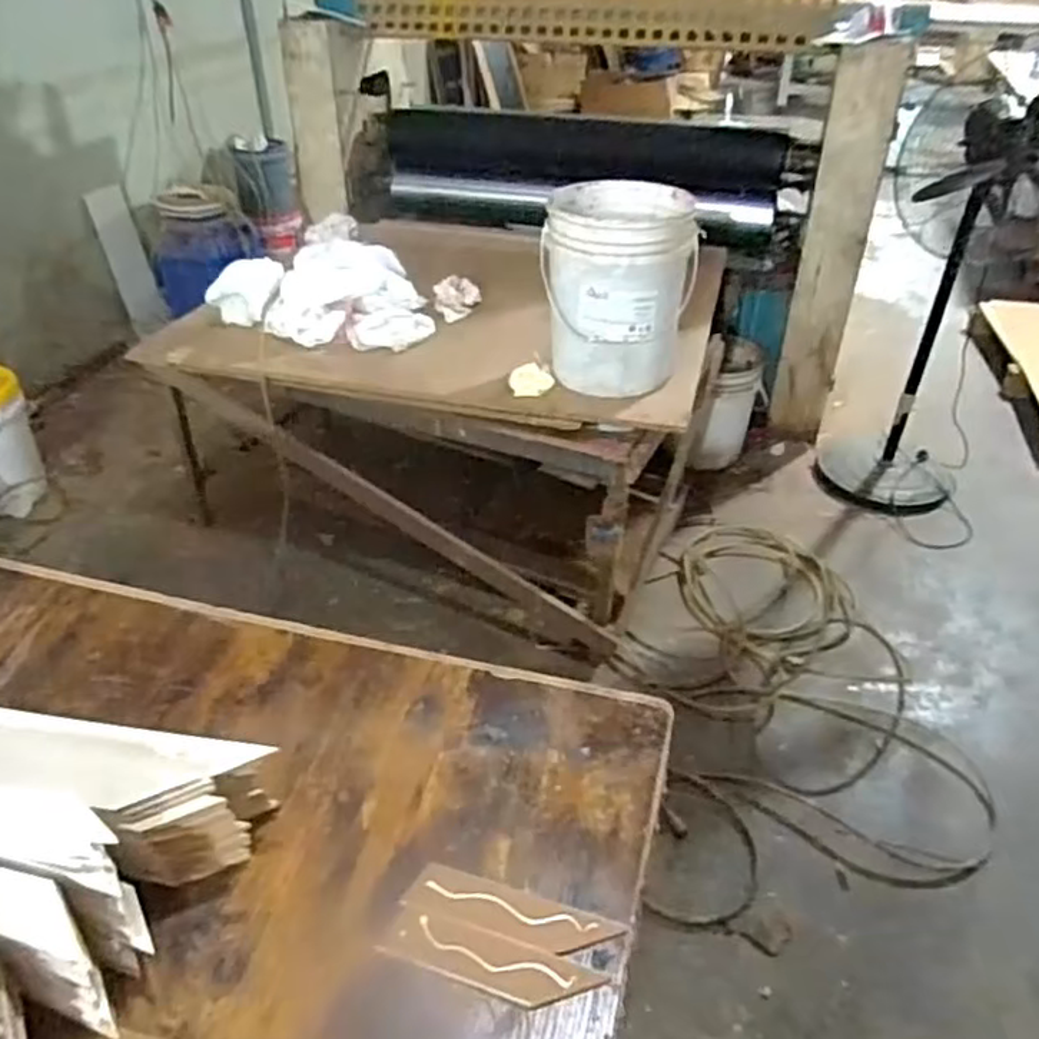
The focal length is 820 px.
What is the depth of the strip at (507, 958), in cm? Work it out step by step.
Endpoints: (394, 919), (592, 989)
Actual size: about 15.3 cm
Size in the image = sqrt((592 - 394)^2 + (989 - 919)^2) = 210 px
Distance = focal length * actual size / size in the image = 820 * 15.3 / 210 = 59.7 cm
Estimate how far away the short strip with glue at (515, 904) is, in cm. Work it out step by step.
Endpoints: (413, 881), (604, 943)
Actual size: about 15.2 cm
Size in the image = sqrt((604 - 413)^2 + (943 - 881)^2) = 201 px
Distance = focal length * actual size / size in the image = 820 * 15.2 / 201 = 62.0 cm
